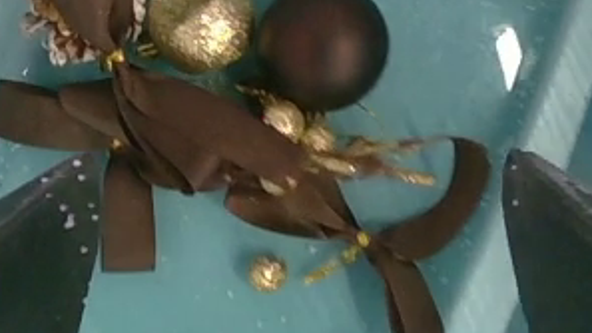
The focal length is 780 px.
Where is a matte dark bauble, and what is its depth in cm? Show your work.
Position in the image: (325, 32)
Edges: (263, 65), (385, 24)
Size in pixels = √((385 − 263)² + (65 − 24)²) = 129 px
True size ≈ 4.5 cm
Distance = focal length × true size ÷ size in pixels = 780 × 4.5 ÷ 129 = 27.2 cm
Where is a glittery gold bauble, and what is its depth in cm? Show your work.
Position in the image: (200, 12)
Edges: (146, 22), (252, 22)
Size in pixels = 252 − 146 = 106 px
True size ≈ 3.7 cm
Distance = focal length × true size ÷ size in pixels = 780 × 3.7 ÷ 106 = 27.2 cm
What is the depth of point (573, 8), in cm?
31.6
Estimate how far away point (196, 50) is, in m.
0.271
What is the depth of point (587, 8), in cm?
31.7
